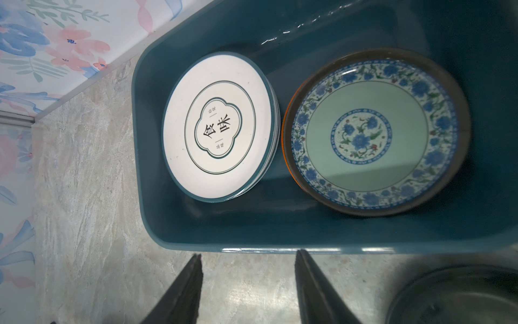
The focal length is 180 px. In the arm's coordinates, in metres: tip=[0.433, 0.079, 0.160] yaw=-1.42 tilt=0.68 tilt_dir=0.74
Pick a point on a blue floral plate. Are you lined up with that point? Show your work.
Blue floral plate: at (370, 132)
Where the gripper would land, going straight down: (292, 219)
Gap right in the image ≈ 0.079 m
Gap up in the image ≈ 0.087 m
Image right, in the arm's axes = (cos(yaw), sin(yaw)) = (cos(-1.42), sin(-1.42)) = (0.150, -0.989)
Image up, in the arm's axes = (-sin(yaw), cos(yaw)) = (0.989, 0.150)
Move = gap right · image right + gap up · image up = 0.079 · (0.150, -0.989) + 0.087 · (0.989, 0.150) = (0.098, -0.065) m
Target = tip + move = (0.433, 0.079) + (0.098, -0.065) = (0.531, 0.014) m
Length of the move = √(0.098² + (-0.065)²) = 0.118 m
Lined up (within 0.02 m)? 0.118 ≥ 0.02, so no
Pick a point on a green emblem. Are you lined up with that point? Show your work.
Green emblem: at (216, 126)
Where the gripper would land, going straight down: (292, 219)
Gap right in the image ≈ -0.097 m
Gap up in the image ≈ 0.108 m
Image right, in the arm's axes = (cos(yaw), sin(yaw)) = (cos(-1.42), sin(-1.42)) = (0.150, -0.989)
Image up, in the arm's axes = (-sin(yaw), cos(yaw)) = (0.989, 0.150)
Move = gap right · image right + gap up · image up = -0.097 · (0.150, -0.989) + 0.108 · (0.989, 0.150) = (0.092, 0.112) m
Target = tip + move = (0.433, 0.079) + (0.092, 0.112) = (0.525, 0.191) m
Length of the move = √(0.092² + 0.112²) = 0.145 m
Lined up (within 0.02 m)? 0.145 ≥ 0.02, so no
